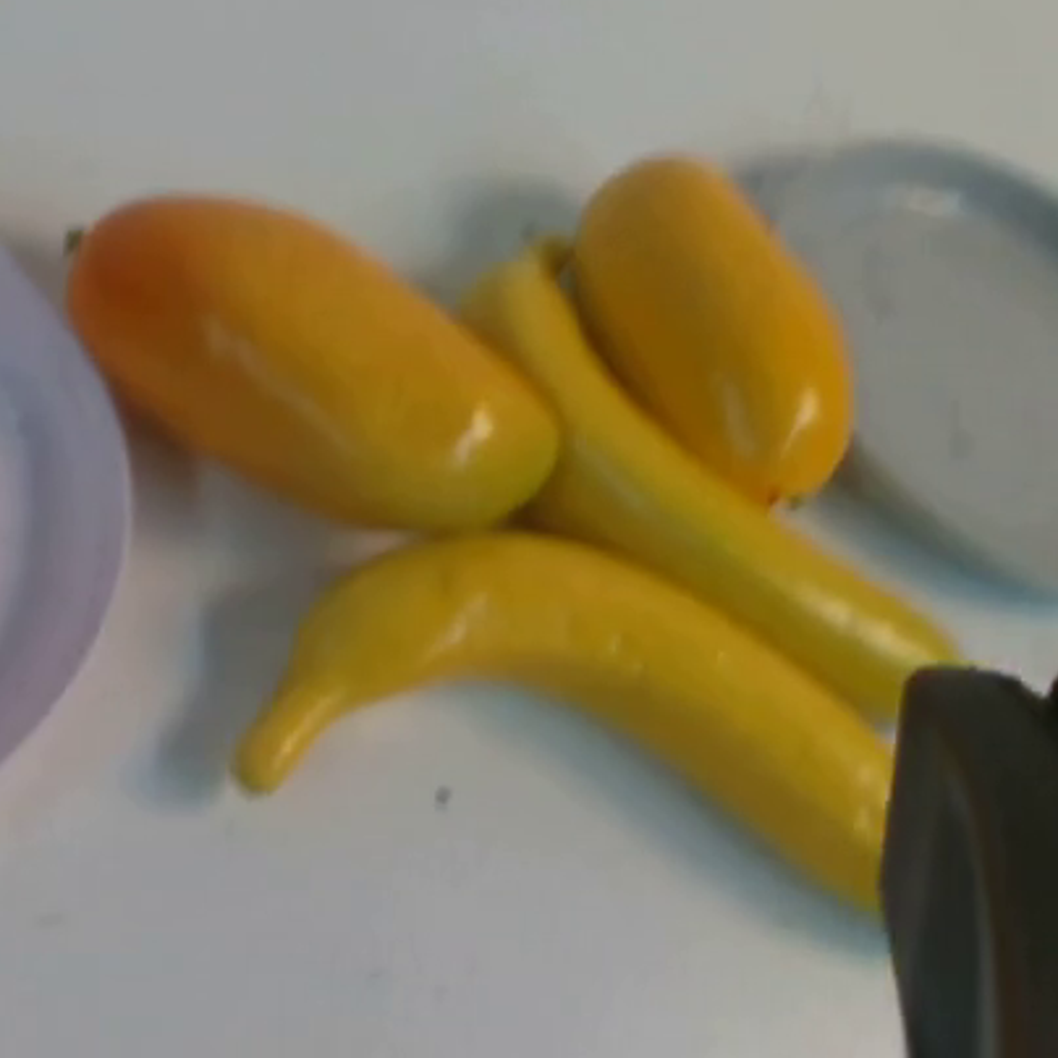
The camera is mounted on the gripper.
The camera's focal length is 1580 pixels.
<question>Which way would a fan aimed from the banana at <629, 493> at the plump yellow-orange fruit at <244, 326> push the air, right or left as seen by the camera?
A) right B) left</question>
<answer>B</answer>
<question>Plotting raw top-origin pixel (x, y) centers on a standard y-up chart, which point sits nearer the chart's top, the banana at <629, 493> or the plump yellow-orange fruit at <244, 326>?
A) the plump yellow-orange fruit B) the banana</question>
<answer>B</answer>
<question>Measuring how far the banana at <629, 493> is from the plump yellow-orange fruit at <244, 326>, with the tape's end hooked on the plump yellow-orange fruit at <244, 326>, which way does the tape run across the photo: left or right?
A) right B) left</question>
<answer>A</answer>
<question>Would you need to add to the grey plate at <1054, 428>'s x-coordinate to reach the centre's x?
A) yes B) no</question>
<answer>B</answer>
